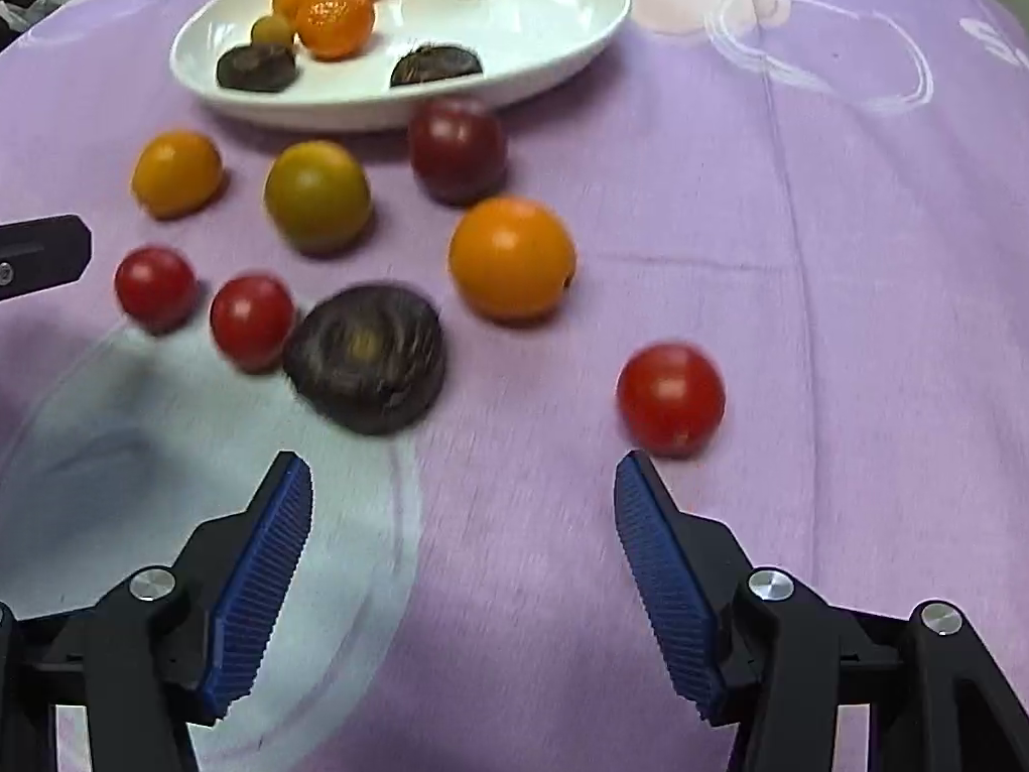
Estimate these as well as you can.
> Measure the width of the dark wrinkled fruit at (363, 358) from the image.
around 4.4 centimeters
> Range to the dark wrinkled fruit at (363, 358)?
around 16.9 centimeters
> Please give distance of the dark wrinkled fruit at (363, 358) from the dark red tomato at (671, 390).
around 8.3 centimeters
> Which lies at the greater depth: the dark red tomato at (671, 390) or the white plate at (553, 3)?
the white plate
